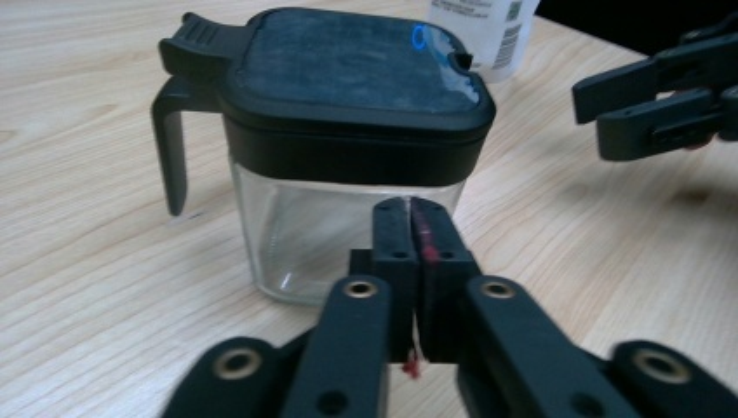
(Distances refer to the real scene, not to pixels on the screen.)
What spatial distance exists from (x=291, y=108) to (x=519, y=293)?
2.54 inches

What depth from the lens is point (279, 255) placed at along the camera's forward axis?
0.128 metres

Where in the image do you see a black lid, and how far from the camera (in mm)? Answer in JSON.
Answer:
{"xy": [348, 79], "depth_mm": 102}

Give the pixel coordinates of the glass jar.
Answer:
(336, 157)

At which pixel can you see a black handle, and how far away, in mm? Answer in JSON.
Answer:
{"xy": [169, 148], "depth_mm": 125}

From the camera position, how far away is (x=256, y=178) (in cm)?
10.2

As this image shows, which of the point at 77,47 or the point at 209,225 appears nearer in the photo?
the point at 209,225

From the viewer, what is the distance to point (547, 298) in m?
0.165

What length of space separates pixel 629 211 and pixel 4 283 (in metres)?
0.296

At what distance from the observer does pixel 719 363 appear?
0.152 metres

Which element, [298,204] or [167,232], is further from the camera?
[167,232]

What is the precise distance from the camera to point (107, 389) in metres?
0.121

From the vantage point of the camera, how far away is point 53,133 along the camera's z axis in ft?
0.675

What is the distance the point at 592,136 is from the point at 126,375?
300mm

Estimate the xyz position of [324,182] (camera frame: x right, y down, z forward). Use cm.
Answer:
(-1.2, -0.7, 10.0)

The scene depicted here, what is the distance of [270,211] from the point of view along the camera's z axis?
0.113 meters

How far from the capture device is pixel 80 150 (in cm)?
19.8

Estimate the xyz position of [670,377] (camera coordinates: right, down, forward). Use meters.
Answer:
(0.043, 0.024, 0.054)

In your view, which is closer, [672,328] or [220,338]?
[220,338]

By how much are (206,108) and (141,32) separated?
264 mm
